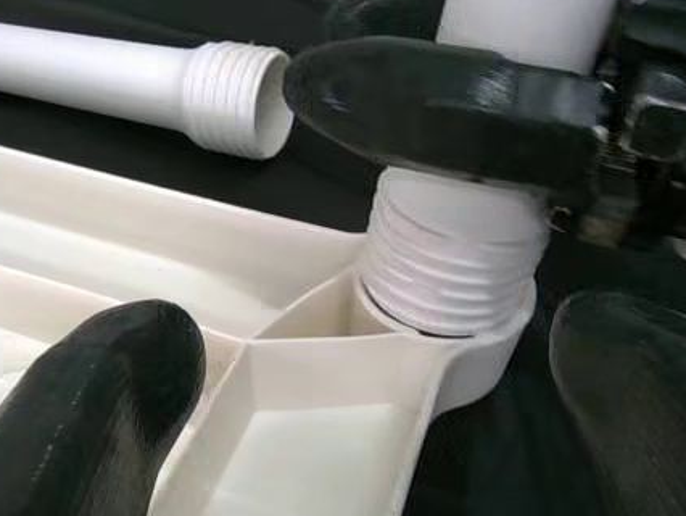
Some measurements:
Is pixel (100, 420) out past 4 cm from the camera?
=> yes
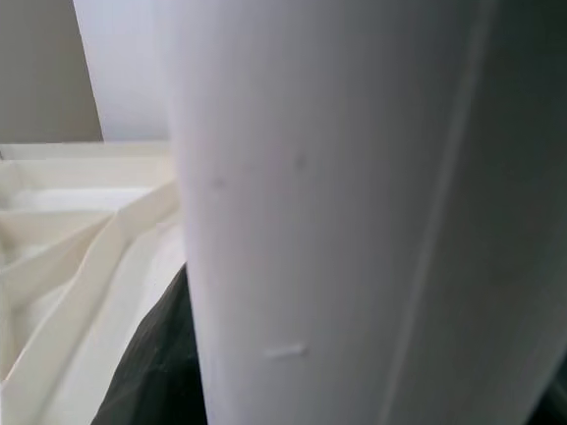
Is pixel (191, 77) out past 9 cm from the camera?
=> no
